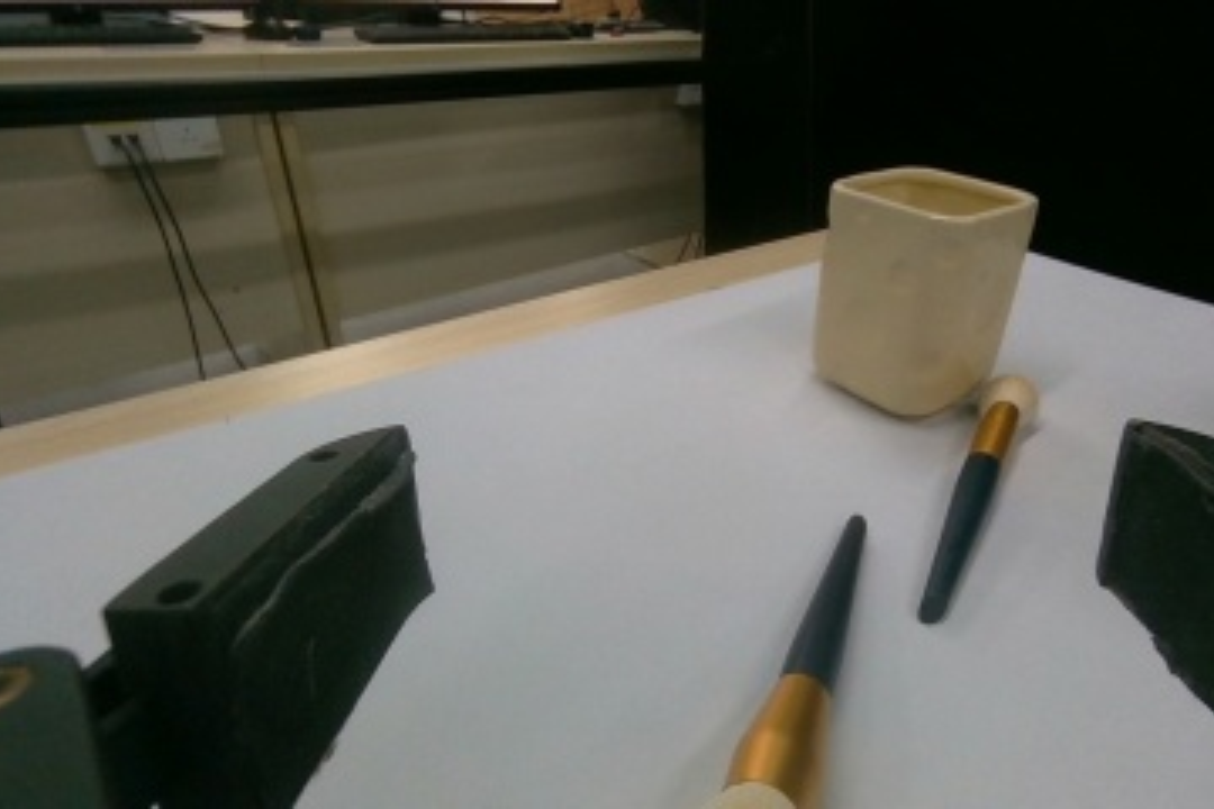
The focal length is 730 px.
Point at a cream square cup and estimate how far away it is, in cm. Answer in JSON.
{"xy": [929, 227], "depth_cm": 32.8}
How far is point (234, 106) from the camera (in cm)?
87.8
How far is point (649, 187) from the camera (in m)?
1.762
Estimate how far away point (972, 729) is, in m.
0.227
